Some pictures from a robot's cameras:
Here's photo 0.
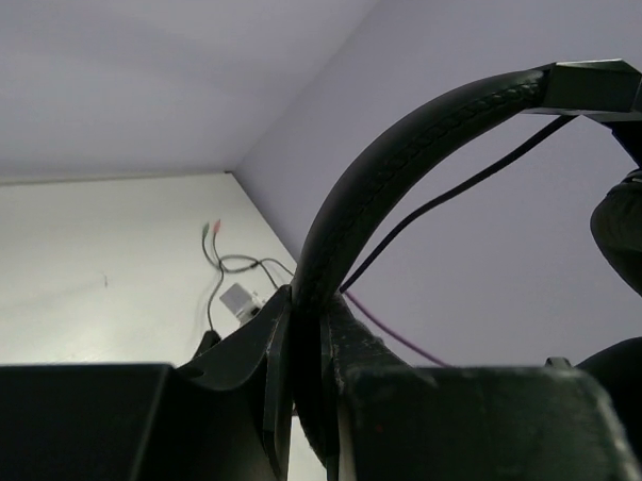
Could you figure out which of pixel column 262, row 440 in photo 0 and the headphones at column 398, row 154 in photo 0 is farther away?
the headphones at column 398, row 154 in photo 0
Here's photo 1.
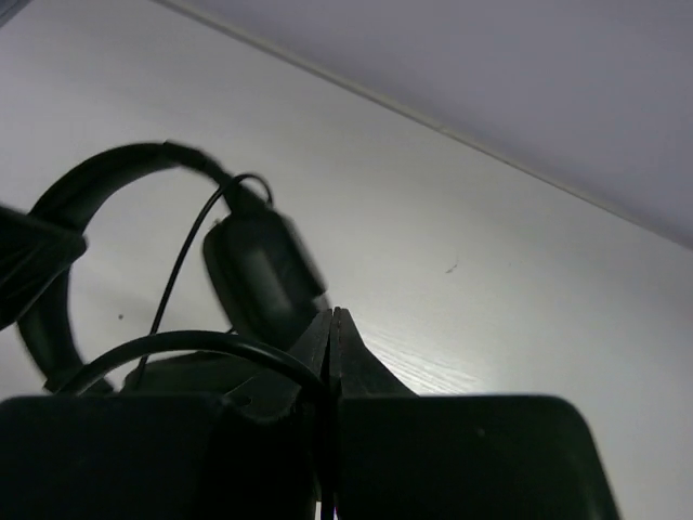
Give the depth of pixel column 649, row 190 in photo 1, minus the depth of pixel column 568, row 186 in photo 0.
-15.5 cm
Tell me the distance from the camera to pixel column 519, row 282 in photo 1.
53.4 cm
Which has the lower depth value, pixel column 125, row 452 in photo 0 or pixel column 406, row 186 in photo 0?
pixel column 125, row 452 in photo 0
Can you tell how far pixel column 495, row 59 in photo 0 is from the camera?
74.9 cm
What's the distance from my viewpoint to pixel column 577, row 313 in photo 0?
74.9 cm
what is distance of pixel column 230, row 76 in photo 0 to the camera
75.0 cm
